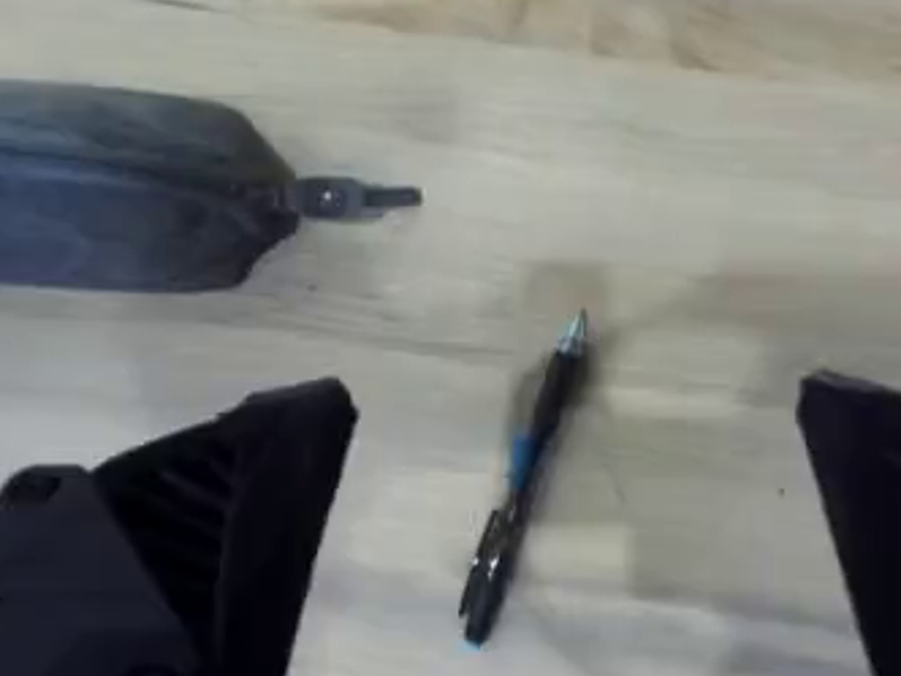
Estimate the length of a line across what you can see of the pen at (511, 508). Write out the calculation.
Actual size ≈ 14.3 cm
Opposite edges: (465, 636), (584, 312)
Size in pixels = √((584 − 465)² + (636 − 312)²) = 345 px
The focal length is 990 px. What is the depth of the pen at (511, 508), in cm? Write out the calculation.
Depth = focal length × actual size ÷ size in pixels = 990 × 14.3 ÷ 345 = 41.0 cm
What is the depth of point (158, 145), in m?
0.36
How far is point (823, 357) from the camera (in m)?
0.41
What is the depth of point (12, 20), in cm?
43.3
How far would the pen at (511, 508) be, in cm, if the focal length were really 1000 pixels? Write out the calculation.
Depth = focal length × actual size ÷ size in pixels = 1000 × 14.3 ÷ 345 = 41.4 cm
